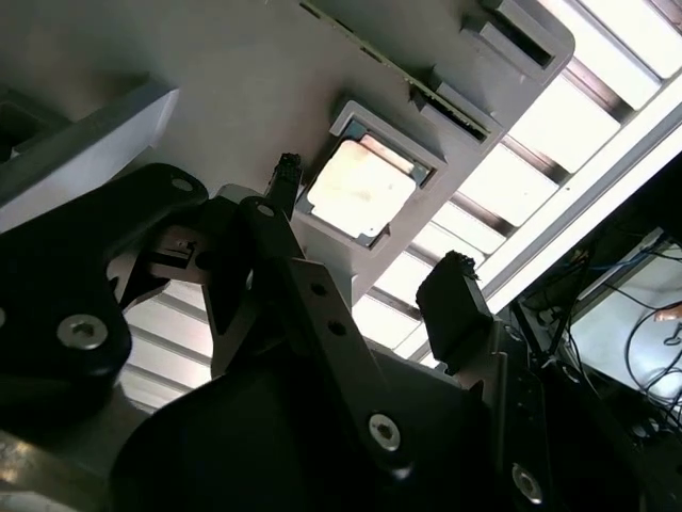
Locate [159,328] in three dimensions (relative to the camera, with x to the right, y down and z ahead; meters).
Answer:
(-0.124, 0.051, 0.290)

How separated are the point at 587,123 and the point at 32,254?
0.761ft

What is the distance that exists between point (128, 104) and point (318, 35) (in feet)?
0.27

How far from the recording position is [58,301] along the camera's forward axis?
6.4 cm

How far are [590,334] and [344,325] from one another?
1.41 metres

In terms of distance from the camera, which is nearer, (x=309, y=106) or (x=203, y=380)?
(x=309, y=106)

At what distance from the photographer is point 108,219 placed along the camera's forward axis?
8.4 cm

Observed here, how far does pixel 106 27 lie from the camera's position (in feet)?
0.59

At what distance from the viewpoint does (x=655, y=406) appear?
60.05 inches

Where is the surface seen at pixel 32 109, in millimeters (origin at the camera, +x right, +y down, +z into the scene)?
(-145, -68, 198)

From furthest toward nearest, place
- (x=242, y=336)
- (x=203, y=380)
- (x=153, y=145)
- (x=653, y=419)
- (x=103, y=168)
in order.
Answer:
(x=653, y=419) > (x=203, y=380) > (x=153, y=145) > (x=103, y=168) > (x=242, y=336)

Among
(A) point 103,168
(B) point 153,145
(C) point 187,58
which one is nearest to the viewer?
(A) point 103,168

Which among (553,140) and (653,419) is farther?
(653,419)

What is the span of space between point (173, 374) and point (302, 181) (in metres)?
0.20

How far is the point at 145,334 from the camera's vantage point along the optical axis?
296 mm

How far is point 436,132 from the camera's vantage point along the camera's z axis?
0.20 metres

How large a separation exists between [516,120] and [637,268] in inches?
45.08

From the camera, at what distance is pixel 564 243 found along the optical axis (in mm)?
248

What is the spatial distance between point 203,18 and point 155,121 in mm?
49

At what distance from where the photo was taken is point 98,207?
8.5 cm

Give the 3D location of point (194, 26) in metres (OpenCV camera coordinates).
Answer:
(-0.062, -0.098, 0.180)

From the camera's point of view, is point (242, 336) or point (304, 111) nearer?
point (242, 336)

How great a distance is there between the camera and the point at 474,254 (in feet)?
0.83
